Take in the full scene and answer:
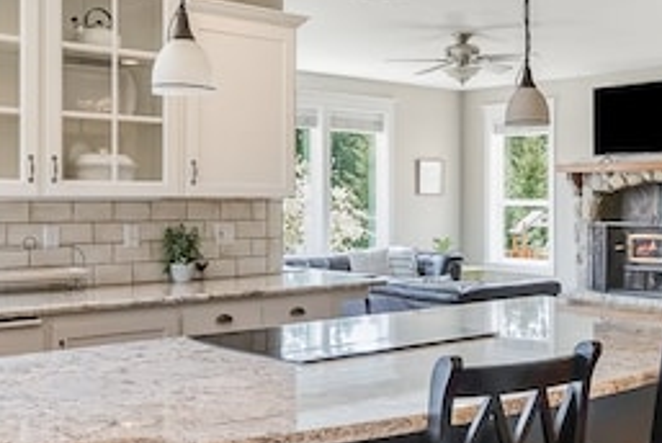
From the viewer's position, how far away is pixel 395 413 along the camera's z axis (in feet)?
5.97

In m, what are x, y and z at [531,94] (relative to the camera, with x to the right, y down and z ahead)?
(0.72, -0.45, 3.46)

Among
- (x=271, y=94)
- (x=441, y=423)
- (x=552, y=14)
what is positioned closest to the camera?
(x=441, y=423)

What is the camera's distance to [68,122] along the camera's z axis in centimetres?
410

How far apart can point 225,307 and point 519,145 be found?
23.4ft

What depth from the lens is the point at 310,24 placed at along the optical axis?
7220mm

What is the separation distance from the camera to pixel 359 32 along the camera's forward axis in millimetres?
7464

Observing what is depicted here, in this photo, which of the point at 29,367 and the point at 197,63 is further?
the point at 197,63

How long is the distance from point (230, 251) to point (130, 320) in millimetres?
1160

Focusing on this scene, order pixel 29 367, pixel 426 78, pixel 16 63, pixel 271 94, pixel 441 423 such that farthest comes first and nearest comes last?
pixel 426 78, pixel 271 94, pixel 16 63, pixel 29 367, pixel 441 423

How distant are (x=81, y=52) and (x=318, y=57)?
15.8 ft

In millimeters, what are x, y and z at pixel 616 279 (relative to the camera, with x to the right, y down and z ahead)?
(2837, 579, 9378)

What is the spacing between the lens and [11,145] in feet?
12.9

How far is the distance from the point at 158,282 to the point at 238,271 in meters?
0.48

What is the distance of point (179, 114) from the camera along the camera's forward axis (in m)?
4.39

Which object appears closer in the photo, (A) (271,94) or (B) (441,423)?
(B) (441,423)

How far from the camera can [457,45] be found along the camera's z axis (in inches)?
290

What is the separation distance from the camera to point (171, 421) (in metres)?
1.75

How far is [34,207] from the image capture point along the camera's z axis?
432 cm

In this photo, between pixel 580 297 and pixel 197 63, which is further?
pixel 580 297

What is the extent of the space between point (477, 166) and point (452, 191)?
1.35ft

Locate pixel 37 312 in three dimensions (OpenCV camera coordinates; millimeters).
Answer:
(-1084, 343, 3575)

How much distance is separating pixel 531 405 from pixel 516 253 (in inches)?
356
